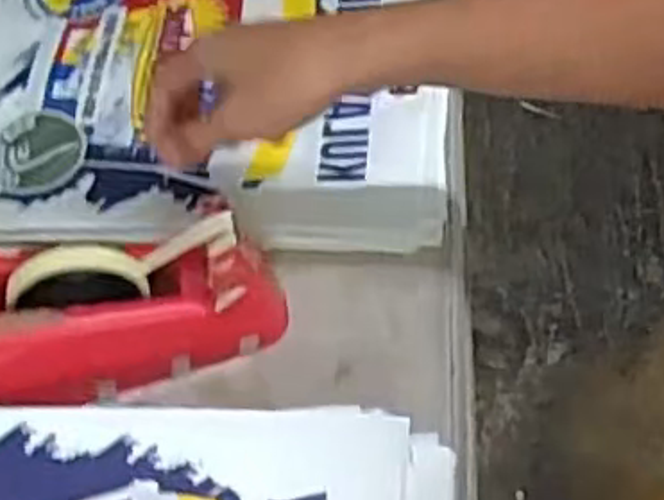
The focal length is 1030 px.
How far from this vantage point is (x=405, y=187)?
0.724m

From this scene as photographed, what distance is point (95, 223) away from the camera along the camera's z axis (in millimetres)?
742

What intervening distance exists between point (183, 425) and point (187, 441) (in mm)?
10

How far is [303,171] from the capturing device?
74.2 centimetres

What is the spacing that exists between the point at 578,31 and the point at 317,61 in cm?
13.1

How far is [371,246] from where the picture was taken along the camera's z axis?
70.9 cm

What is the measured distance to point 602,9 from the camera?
473 mm

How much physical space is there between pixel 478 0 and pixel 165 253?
239 mm

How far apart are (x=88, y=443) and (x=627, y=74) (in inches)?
14.63

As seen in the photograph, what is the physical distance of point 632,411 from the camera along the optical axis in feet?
4.803

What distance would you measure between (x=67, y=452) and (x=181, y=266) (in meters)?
0.130

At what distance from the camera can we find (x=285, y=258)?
715mm

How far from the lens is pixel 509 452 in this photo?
4.702 ft

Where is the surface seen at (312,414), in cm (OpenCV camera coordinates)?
(-1.2, 9.9, 61.8)

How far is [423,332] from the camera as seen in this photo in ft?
2.268

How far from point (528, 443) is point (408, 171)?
0.817 m

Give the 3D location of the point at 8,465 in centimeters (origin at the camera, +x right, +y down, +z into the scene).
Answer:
(-19.3, 12.8, 61.3)

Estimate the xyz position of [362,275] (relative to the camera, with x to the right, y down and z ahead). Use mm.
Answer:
(21, 18, 713)
